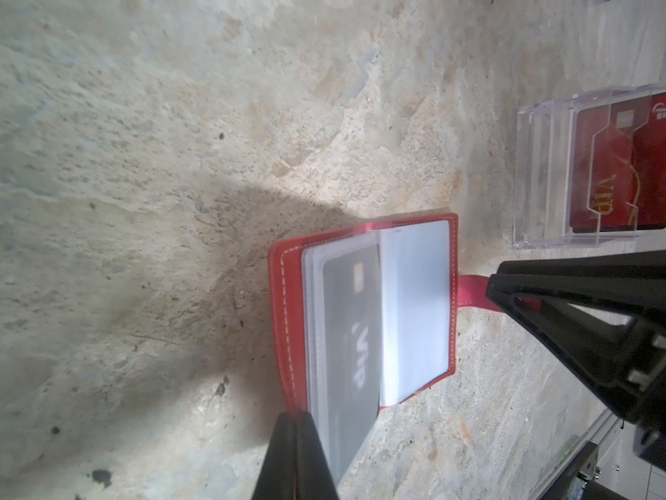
Does the gap between the lens and the surface at (234, 165) exceed 20 cm?
No.
Does the gap between the lens and the red VIP card @ (624, 164) exceed 10 cm?
Yes.
Does the gap between the lens and the surface at (70, 218) exceed 20 cm?
No.
Does the gap between the lens and the surface at (270, 370) exceed 28 cm?
No.
